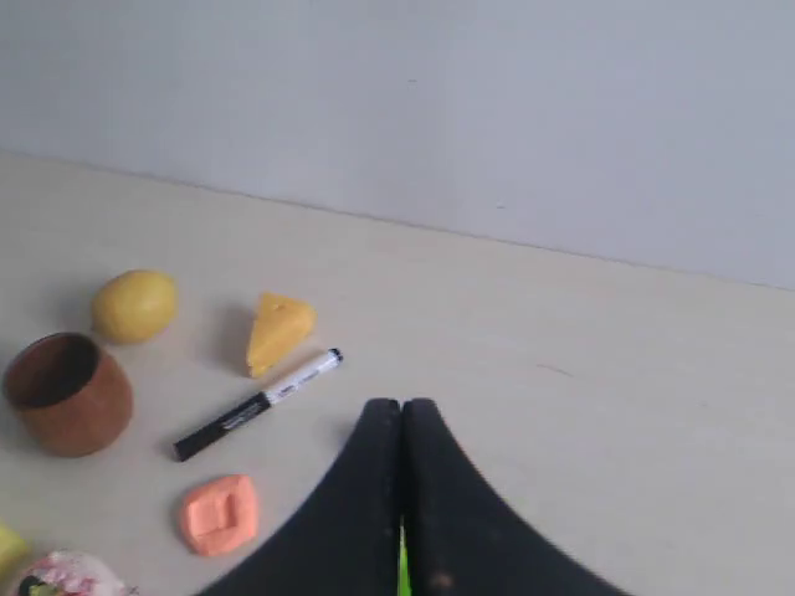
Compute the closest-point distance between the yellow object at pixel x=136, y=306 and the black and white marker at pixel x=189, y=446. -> About 104 mm.
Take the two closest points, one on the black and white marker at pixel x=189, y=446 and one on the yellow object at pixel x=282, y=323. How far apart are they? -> About 20 mm.
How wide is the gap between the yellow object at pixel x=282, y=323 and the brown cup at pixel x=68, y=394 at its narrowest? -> About 87 mm.
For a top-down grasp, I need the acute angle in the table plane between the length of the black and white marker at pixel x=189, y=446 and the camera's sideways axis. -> About 38 degrees.
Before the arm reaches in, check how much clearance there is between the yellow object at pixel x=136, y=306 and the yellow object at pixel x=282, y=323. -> About 77 mm.
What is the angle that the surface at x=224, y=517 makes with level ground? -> About 7 degrees.
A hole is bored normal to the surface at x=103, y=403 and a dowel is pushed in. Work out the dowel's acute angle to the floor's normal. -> About 84 degrees.
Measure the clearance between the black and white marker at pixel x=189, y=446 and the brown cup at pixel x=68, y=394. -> About 40 mm.
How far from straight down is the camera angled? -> About 40 degrees.
